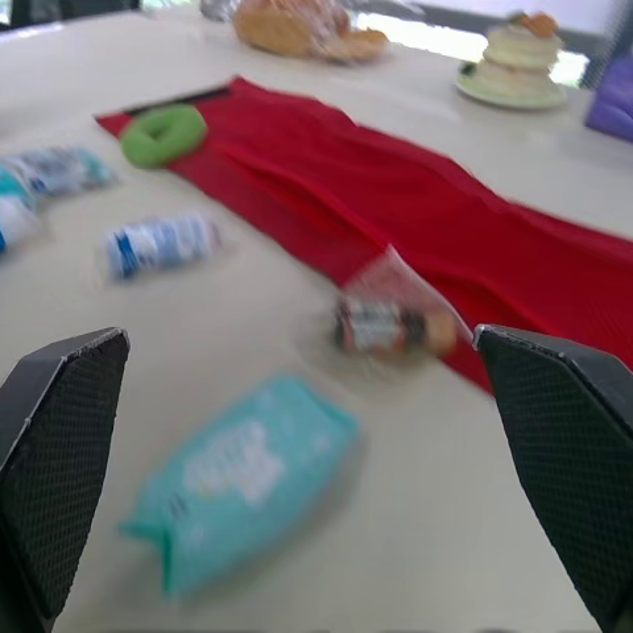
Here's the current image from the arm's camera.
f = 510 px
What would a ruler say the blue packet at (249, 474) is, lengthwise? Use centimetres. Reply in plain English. In real life, the blue packet at (249, 474) is about 9.2 cm long.
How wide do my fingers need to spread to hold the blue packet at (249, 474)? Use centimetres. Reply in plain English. In reality, the blue packet at (249, 474) is 5.0 cm wide.
